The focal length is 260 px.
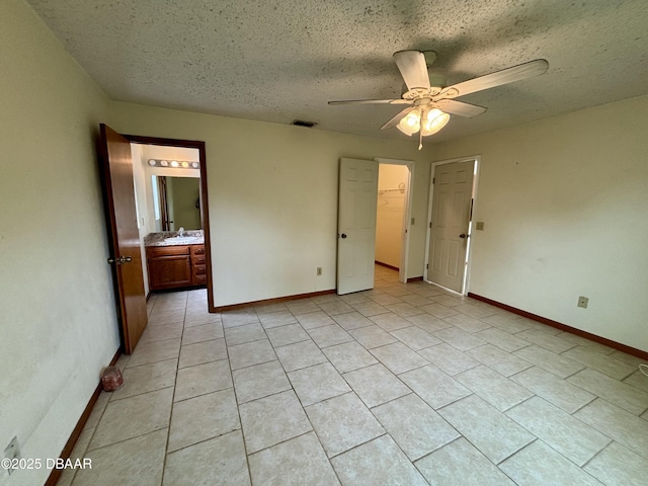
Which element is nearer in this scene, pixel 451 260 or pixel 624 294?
pixel 624 294

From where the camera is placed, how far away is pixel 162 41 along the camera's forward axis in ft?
5.19

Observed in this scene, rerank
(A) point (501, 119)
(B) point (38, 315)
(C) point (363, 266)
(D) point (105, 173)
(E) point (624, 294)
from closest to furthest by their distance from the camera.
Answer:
(B) point (38, 315), (D) point (105, 173), (E) point (624, 294), (A) point (501, 119), (C) point (363, 266)

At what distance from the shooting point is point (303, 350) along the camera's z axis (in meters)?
2.40

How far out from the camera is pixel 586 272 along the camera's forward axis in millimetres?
2646

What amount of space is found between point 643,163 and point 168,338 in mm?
4716

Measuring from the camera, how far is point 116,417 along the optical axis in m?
1.63

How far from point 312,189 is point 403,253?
2013mm

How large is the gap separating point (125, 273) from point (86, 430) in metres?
1.17

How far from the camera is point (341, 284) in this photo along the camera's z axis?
3.83 metres

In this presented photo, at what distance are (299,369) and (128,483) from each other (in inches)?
45.9

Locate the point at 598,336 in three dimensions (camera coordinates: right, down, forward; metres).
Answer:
(2.77, 0.94, 2.58)

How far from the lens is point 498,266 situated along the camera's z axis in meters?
3.42

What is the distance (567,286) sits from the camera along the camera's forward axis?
9.16 ft

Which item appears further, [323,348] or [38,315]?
[323,348]

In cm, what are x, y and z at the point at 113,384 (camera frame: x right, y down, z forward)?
(-152, 102, 185)

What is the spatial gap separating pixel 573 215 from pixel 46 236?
433 cm

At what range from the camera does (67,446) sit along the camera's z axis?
138 centimetres

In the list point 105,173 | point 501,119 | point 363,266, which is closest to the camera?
point 105,173

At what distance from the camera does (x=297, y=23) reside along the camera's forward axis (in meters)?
1.42

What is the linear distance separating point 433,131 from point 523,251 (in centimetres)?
227

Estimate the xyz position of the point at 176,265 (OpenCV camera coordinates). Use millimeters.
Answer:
(-2216, 343, 3854)
